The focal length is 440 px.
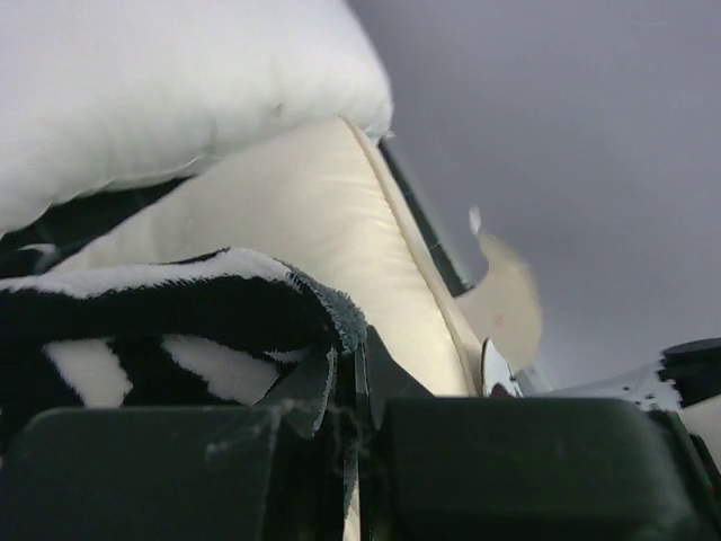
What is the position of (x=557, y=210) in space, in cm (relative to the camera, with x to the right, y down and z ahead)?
(31.9, -10.2, 71.8)

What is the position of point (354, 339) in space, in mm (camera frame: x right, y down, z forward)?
(-2, 18, 117)

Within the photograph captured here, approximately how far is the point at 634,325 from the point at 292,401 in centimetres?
82.2

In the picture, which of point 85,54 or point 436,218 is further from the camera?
point 436,218

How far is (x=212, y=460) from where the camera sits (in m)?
0.03

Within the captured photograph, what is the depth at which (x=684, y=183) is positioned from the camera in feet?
1.96

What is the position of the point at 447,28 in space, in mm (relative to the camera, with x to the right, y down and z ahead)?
(133, -375, 675)

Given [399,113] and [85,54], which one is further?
[399,113]

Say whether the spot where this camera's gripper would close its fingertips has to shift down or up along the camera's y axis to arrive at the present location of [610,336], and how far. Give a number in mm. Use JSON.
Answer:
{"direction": "down", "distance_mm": 95}

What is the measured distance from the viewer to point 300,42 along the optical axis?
54.3 centimetres

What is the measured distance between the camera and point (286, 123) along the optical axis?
0.56 m

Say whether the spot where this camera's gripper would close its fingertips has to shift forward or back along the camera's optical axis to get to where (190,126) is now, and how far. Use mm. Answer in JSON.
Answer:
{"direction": "forward", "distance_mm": 311}

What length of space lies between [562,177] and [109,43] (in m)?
0.62

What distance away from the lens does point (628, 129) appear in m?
0.60

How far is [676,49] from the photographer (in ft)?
1.75

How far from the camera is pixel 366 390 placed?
8.4 cm

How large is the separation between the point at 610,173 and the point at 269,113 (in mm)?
489

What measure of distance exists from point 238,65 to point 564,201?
0.52 meters

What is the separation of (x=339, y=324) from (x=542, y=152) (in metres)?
0.66

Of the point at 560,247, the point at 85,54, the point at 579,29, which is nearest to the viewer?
the point at 85,54

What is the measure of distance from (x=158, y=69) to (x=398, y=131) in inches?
18.79

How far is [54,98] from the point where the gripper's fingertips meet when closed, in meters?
0.38

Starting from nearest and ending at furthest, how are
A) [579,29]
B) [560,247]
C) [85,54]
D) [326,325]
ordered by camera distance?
[326,325]
[85,54]
[579,29]
[560,247]

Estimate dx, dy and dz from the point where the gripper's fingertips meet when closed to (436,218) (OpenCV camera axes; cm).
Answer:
(14.7, -12.3, 70.0)

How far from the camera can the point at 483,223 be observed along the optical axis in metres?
0.81

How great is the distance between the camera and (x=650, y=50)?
1.792ft

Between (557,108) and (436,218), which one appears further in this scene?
(436,218)
